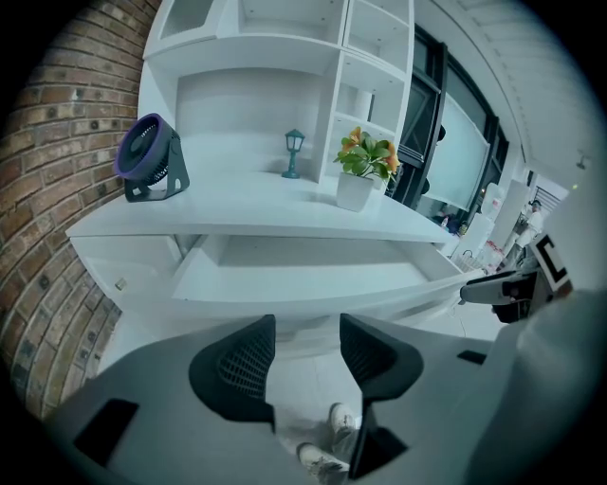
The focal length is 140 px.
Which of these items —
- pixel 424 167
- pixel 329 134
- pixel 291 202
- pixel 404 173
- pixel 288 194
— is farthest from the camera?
pixel 404 173

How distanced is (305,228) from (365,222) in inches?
4.55

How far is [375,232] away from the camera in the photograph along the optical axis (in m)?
0.213

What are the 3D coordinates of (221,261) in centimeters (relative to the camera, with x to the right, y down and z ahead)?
(-18.4, 3.8, 28.5)

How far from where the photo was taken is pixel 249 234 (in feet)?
0.585

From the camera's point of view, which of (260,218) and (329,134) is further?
(329,134)

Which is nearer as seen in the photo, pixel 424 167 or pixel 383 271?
pixel 383 271

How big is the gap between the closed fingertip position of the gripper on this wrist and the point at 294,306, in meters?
0.018

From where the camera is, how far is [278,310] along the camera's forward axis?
106mm

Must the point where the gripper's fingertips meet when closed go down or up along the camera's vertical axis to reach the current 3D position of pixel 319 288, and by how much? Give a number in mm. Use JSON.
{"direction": "down", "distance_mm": 32}

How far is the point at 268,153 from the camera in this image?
2.104ft

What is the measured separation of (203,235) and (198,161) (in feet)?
2.132

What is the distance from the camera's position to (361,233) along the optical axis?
20.9 centimetres

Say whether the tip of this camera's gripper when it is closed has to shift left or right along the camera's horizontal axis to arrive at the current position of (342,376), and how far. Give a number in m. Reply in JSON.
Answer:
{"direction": "right", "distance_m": 0.034}

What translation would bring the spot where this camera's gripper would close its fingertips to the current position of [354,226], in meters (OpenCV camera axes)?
(0.066, -0.081, 0.104)

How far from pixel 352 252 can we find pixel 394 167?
238mm

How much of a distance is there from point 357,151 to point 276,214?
0.161m

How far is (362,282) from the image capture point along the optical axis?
0.968ft

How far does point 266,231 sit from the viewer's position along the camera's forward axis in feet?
0.595

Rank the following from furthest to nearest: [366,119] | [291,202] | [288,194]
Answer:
[366,119], [288,194], [291,202]

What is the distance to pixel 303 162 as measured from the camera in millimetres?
642

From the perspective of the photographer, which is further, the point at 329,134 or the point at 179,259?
the point at 329,134

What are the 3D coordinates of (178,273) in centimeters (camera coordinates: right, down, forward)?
(-17.2, 3.9, 15.4)

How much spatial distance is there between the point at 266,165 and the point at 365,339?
0.750 metres

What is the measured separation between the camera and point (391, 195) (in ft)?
4.768

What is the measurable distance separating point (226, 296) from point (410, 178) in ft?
5.822

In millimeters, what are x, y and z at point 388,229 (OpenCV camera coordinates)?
(142, -26, 228)
